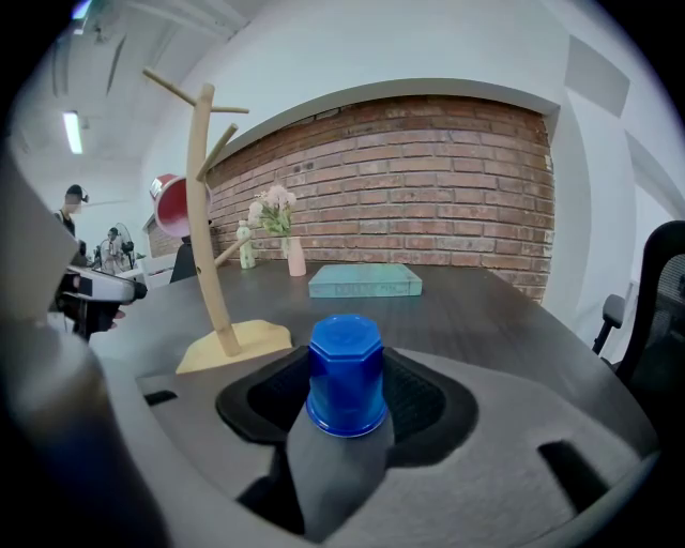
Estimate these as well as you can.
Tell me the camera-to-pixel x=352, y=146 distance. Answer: 22.3 inches
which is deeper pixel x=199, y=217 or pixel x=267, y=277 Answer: pixel x=267, y=277
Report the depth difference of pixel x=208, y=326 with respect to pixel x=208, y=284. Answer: 3.7 inches
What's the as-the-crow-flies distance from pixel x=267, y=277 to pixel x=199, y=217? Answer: 16.6 inches
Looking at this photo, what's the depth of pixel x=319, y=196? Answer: 26.4 inches
